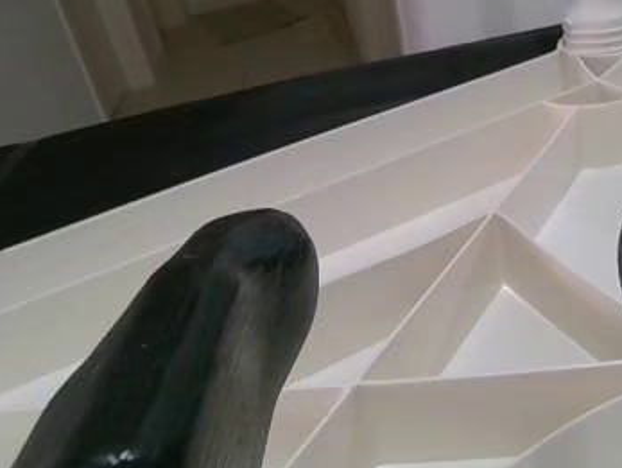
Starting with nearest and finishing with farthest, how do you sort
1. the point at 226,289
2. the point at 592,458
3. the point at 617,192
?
the point at 226,289
the point at 592,458
the point at 617,192

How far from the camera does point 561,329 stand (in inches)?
10.10

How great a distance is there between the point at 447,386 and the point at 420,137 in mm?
189

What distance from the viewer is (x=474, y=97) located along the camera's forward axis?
0.38 meters

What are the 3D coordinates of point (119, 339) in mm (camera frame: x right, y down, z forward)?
(-17, 10, 70)

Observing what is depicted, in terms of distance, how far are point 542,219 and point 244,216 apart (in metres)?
0.24

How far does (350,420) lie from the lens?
219mm

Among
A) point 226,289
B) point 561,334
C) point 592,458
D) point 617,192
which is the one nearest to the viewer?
point 226,289

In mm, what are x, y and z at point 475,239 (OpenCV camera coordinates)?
(63, 2, 274)

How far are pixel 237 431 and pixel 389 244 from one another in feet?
0.84

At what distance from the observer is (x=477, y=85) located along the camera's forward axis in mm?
386

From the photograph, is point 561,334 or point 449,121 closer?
point 561,334

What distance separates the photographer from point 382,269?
0.28 meters

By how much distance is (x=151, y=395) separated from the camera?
0.210 ft

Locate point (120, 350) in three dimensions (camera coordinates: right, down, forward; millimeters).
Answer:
(-17, 10, 69)

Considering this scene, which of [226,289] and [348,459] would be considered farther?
[348,459]

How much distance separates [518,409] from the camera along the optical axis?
0.21 meters

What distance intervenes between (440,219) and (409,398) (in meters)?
0.14

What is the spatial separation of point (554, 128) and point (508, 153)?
1.25 inches

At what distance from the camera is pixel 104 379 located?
0.218ft

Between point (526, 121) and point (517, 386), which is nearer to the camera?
point (517, 386)

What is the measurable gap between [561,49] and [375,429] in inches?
10.57

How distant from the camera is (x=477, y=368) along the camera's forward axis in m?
0.24
